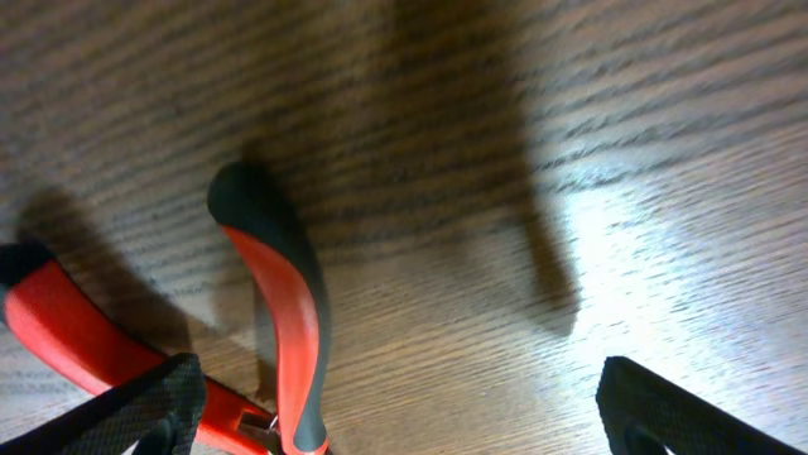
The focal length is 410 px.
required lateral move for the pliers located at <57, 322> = left
